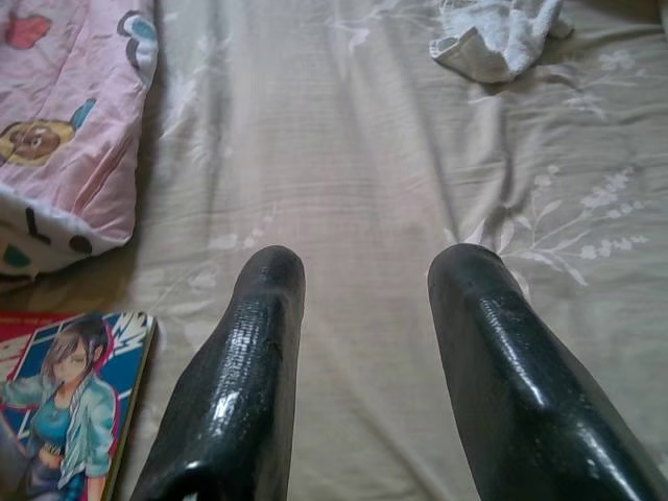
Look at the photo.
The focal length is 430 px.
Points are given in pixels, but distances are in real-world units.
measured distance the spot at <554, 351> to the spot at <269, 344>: 4.3 centimeters
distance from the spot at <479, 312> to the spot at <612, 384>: 32.6 centimeters
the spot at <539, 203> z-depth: 42.2 centimeters
